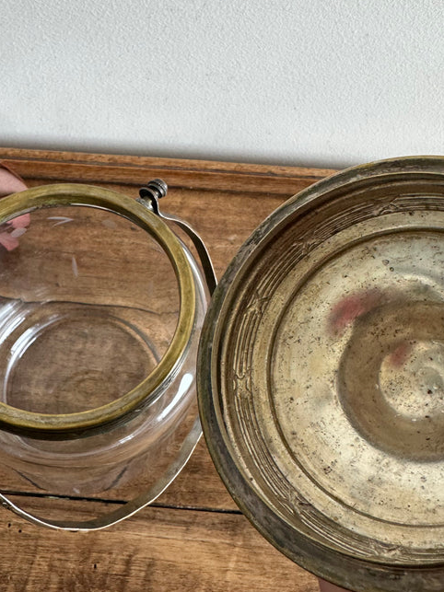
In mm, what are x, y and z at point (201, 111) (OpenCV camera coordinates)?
(-14, -127, 483)

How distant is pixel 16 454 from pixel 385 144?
0.32m

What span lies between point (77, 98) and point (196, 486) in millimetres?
268

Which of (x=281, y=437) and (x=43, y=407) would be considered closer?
(x=281, y=437)

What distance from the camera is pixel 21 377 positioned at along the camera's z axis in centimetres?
46

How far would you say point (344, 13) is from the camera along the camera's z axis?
40 centimetres

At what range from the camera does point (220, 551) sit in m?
0.43

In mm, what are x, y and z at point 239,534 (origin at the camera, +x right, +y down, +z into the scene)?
(11, 142, 434)

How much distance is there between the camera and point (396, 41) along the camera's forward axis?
41cm

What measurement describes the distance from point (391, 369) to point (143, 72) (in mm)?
245

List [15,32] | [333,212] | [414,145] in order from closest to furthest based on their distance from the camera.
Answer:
[333,212]
[15,32]
[414,145]

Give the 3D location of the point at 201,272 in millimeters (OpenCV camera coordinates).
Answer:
(-13, -15, 427)

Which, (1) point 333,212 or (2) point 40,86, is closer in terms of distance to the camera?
(1) point 333,212

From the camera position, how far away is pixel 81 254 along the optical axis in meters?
0.47

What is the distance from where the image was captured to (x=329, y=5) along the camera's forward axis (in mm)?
391

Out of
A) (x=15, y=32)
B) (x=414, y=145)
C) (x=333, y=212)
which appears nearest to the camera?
(x=333, y=212)

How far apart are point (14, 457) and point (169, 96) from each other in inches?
9.8

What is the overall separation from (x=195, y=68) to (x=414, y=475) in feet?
0.90

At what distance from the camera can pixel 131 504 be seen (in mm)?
417

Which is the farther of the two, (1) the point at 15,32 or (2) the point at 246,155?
(2) the point at 246,155

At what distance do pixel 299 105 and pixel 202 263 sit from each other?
0.42 feet

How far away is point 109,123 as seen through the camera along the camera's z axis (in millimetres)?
501

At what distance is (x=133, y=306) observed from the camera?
0.47m
